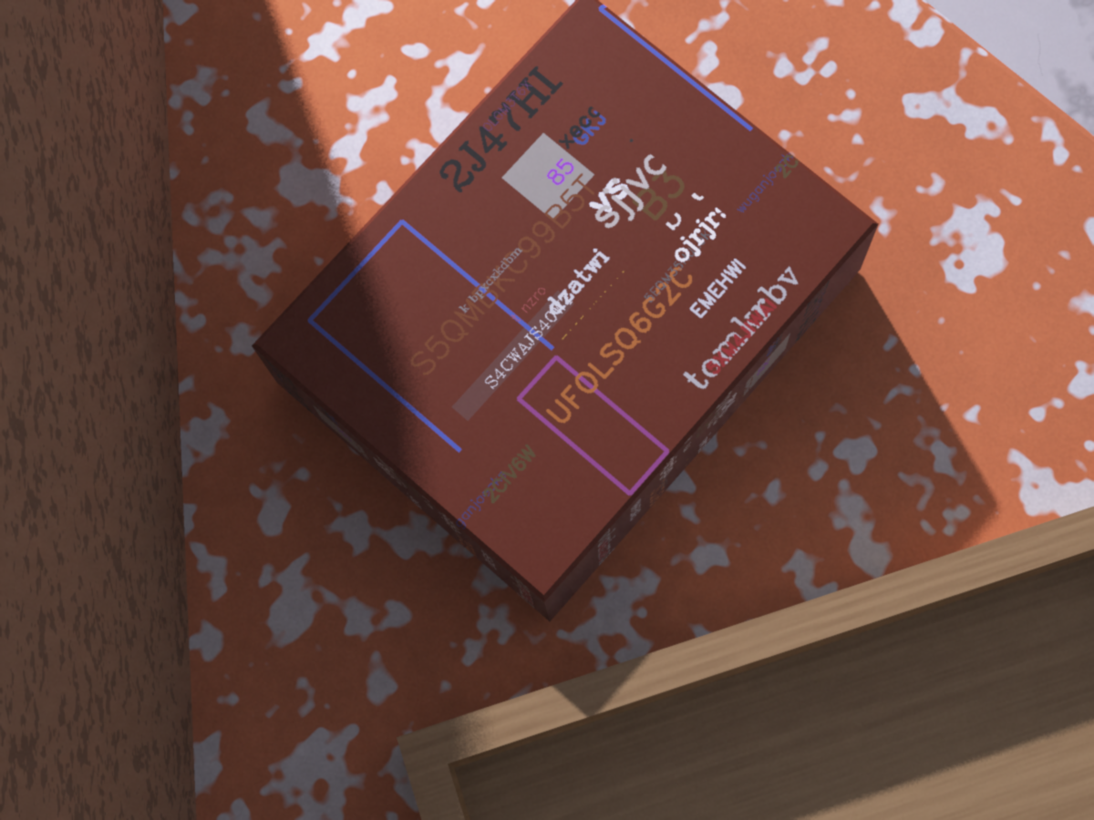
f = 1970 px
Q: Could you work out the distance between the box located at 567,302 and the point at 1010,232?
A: 0.090 m
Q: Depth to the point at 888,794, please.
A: 0.346 m
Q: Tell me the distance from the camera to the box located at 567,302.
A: 0.342 m
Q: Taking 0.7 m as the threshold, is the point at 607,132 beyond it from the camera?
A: no
